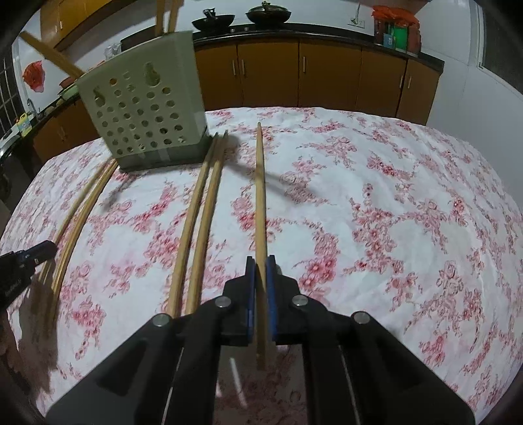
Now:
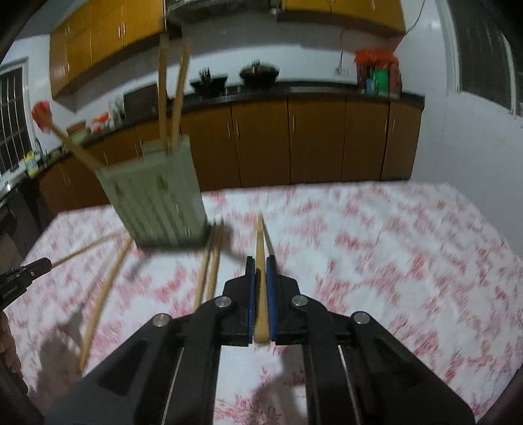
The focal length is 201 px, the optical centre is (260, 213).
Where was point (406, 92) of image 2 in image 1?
[425, 53]
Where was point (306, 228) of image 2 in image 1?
[331, 147]
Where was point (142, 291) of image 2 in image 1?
[118, 220]
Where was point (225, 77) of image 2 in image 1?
[231, 15]
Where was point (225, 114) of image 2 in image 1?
[230, 51]
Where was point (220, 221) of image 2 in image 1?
[223, 132]
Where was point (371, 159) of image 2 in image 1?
[383, 111]
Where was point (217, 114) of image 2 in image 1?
[222, 52]
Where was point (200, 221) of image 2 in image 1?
[199, 130]
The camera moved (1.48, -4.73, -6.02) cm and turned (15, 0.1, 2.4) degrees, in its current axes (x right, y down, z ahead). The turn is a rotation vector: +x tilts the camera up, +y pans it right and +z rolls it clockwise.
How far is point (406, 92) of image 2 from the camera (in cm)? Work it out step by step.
Match in image 1: (425, 53)
Lens distortion: too large to triangulate
Depth ≈ 122.1 cm
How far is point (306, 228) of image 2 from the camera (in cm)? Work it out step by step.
Match in image 1: (331, 147)
Lens distortion: too large to triangulate
Depth ≈ 29.9 cm
